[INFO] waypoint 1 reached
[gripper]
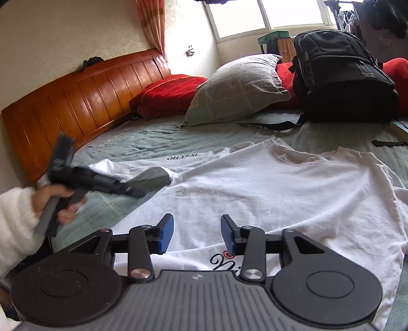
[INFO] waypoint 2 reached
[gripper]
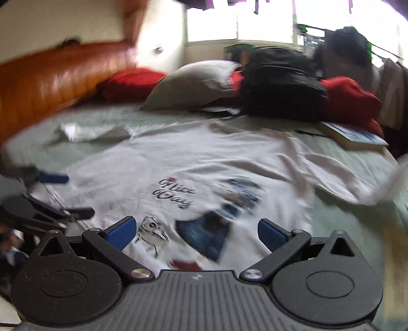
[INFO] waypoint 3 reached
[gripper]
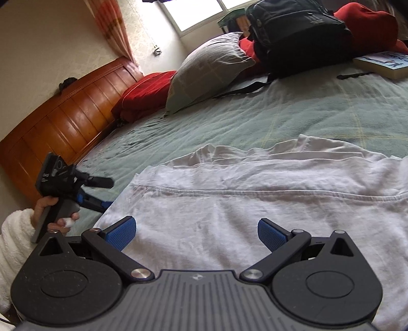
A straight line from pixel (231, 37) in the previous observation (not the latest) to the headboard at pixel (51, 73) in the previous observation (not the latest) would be 221.1 centimeters long.
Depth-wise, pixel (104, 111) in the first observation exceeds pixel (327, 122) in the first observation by 76.8 centimeters.
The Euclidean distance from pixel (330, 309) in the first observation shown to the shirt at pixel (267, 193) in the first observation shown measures 26.5 centimeters.
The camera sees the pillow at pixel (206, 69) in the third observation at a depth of 66.6 centimeters.
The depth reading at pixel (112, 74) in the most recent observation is 140.4 centimeters.
